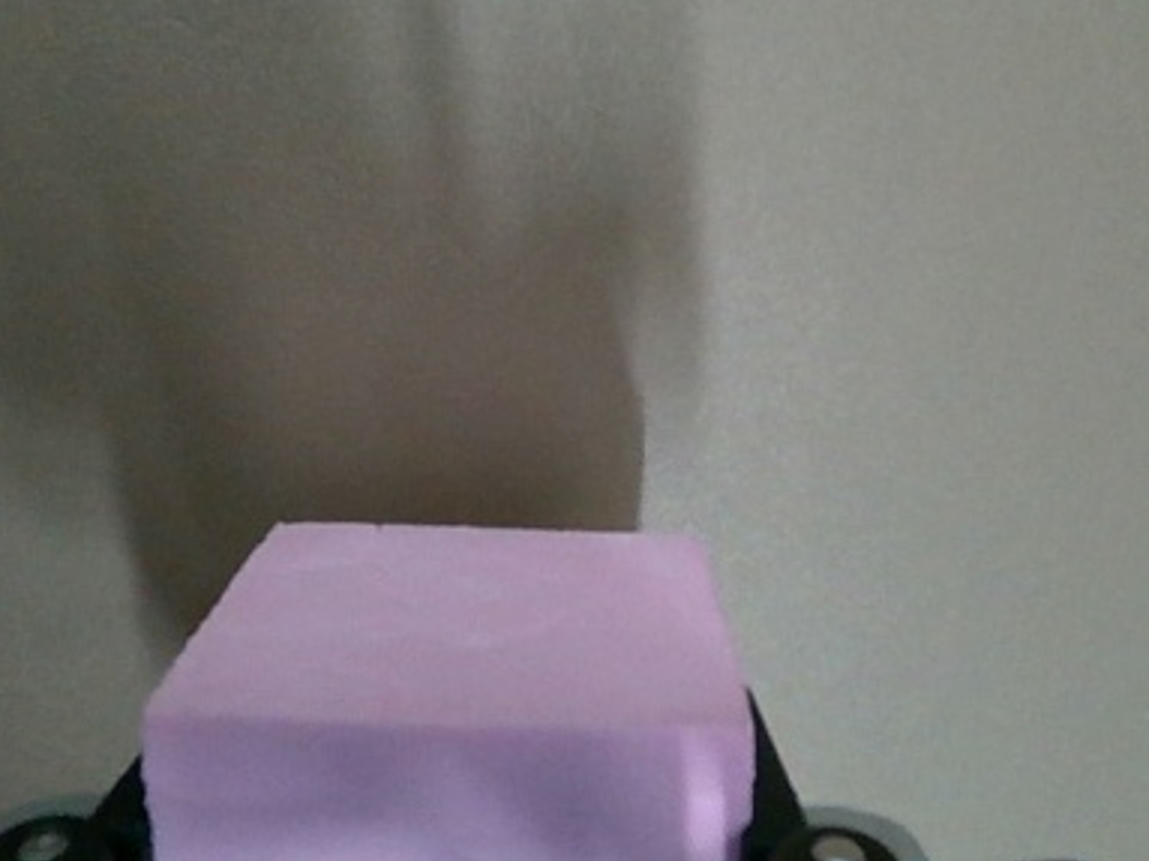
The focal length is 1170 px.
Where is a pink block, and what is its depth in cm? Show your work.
Pixel: (448, 757)
Opposite edges: (148, 783), (748, 783)
Span in the image = 748 - 148 = 600 px
True span: about 6.1 cm
Distance from the camera = focal length * true span / span in the image = 1170 * 6.1 / 600 = 11.9 cm
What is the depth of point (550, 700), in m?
0.120
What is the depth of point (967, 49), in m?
0.178
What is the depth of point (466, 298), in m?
0.179
